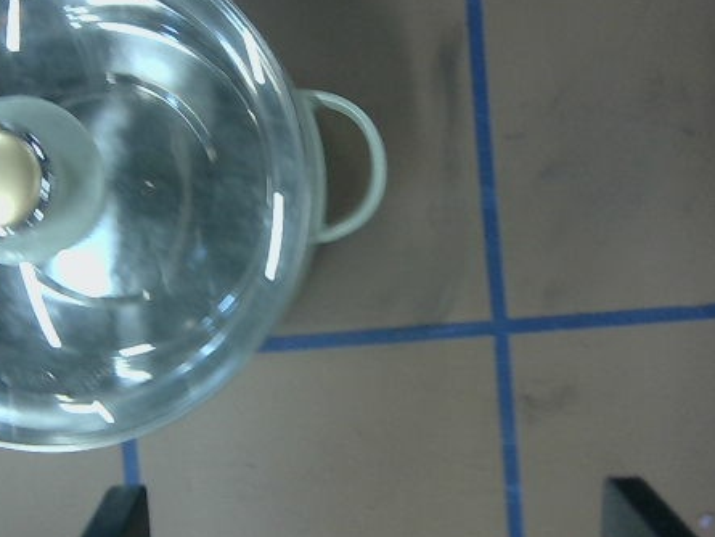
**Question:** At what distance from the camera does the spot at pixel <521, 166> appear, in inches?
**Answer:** ~19.1in.

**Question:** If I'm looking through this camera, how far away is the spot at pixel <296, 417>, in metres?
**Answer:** ~0.498m.

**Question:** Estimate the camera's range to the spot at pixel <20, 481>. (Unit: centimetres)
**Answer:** ~49.5cm.

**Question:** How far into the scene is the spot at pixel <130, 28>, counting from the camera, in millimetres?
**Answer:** ~383mm.

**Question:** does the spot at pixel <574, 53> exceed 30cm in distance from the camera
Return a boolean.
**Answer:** True

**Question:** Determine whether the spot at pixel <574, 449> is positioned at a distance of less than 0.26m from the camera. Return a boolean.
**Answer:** False

